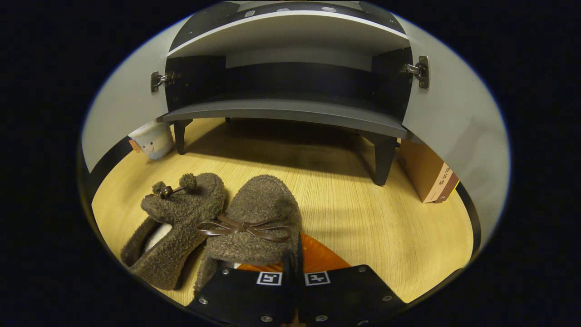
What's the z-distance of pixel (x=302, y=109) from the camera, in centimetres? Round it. About 19 centimeters from the camera.
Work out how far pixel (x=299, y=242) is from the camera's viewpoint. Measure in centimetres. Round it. It's about 11 centimeters away.
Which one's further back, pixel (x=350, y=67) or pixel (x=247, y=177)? The more distant is pixel (x=350, y=67).
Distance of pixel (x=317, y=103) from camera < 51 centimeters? yes
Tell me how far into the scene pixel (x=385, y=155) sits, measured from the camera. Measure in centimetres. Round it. Roughly 21 centimeters.
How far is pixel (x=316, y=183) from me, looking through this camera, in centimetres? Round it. Close to 25 centimeters.
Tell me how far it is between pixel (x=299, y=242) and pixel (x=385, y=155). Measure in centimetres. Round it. Straight line: 21 centimeters.
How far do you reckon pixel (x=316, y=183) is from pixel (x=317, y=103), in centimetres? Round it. Close to 16 centimeters.
